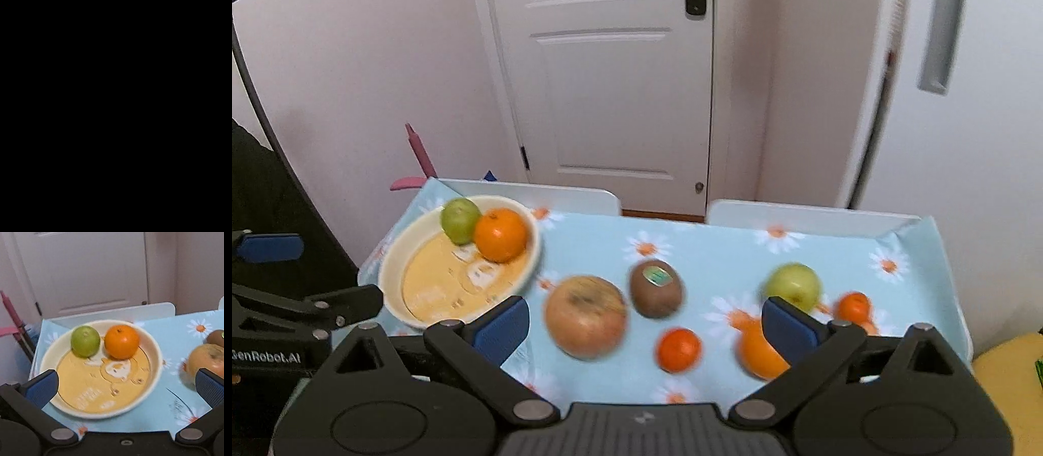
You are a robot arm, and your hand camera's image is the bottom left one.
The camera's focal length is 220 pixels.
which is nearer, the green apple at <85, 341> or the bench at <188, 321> Going with the green apple.
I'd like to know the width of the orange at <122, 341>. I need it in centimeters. I'd estimate 6.1 centimeters.
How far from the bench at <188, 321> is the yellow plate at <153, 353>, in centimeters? Around 13.3 centimeters.
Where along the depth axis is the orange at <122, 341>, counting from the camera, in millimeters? 358 millimeters, roughly.
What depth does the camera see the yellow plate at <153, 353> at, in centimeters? 36.1 centimeters, roughly.
